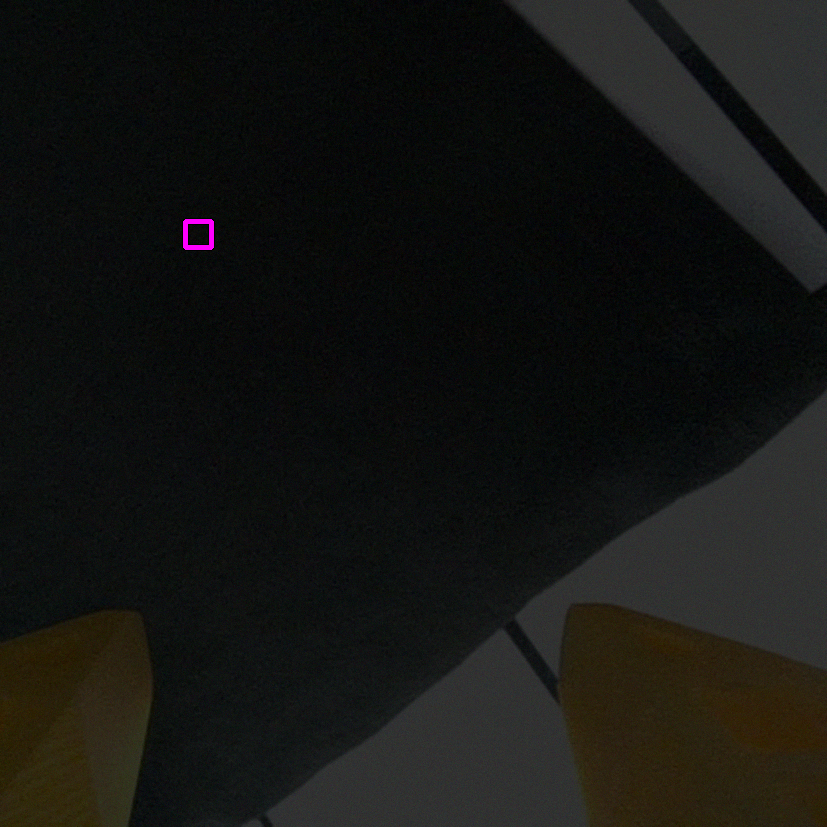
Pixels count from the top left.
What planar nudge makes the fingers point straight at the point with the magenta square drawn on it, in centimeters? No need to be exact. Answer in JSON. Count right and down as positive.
{"right_cm": -4, "down_cm": -2}
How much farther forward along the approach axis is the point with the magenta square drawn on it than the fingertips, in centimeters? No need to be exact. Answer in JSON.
{"value_cm": 11}
